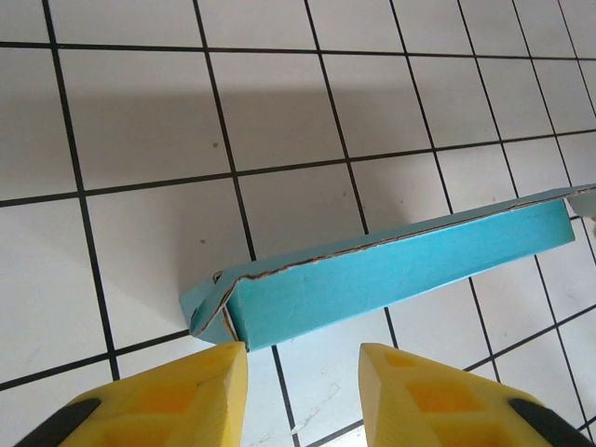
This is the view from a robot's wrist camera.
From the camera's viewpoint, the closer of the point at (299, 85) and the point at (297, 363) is the point at (297, 363).
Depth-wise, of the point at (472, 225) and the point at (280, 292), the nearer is the point at (280, 292).
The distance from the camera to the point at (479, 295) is 34 centimeters.
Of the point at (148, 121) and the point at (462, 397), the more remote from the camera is the point at (148, 121).
